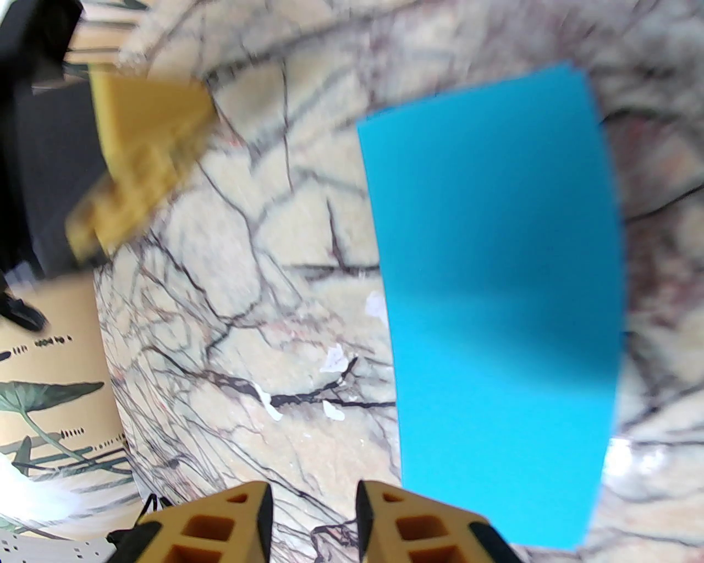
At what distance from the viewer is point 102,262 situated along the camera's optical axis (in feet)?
0.46

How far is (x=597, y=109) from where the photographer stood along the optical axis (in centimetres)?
8.4

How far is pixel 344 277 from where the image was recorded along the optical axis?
173mm

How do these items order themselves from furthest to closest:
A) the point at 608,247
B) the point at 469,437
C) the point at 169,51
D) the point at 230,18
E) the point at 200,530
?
the point at 169,51, the point at 230,18, the point at 469,437, the point at 608,247, the point at 200,530

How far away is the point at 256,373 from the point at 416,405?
117 mm

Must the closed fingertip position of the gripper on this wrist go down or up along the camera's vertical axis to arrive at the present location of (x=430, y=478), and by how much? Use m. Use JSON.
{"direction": "down", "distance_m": 0.043}

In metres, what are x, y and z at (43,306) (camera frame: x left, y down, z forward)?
(0.509, 0.039, 0.531)

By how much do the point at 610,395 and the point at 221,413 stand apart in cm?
26.7

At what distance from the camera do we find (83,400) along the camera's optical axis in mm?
582

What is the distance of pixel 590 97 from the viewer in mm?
85

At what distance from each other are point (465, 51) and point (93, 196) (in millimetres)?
139

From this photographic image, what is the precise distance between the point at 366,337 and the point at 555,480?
4.37 inches

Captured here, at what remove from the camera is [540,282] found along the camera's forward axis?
11.1 cm

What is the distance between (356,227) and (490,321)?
7.2cm

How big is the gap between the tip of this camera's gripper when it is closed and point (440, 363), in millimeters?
73

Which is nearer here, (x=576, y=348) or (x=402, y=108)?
(x=576, y=348)

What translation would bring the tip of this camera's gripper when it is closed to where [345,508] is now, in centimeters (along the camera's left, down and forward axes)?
(-1.4, 8.8, 10.4)

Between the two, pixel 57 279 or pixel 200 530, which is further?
pixel 57 279

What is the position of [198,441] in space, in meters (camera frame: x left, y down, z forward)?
(0.118, 0.153, 0.324)

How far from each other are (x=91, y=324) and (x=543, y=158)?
2.385ft

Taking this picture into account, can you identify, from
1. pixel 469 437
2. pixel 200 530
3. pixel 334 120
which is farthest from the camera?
pixel 334 120

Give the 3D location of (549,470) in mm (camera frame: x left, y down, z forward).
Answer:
(-92, 74, 110)

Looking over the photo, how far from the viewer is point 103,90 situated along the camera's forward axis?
3.02 inches

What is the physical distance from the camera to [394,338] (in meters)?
0.16

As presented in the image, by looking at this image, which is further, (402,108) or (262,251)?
(262,251)

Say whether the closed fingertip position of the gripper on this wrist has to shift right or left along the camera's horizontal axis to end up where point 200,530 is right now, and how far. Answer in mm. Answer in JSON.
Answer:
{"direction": "left", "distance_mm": 29}

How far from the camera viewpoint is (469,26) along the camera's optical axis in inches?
4.30
